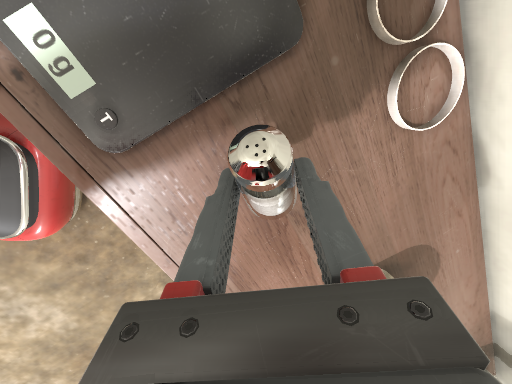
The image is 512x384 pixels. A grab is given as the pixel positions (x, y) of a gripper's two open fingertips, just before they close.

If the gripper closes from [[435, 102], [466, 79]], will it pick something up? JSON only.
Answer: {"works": false, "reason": "blocked"}

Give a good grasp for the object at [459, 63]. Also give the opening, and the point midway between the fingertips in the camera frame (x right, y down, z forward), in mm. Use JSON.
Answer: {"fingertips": [[429, 59], [435, 33]], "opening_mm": 25, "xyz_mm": [198, -164, 266]}

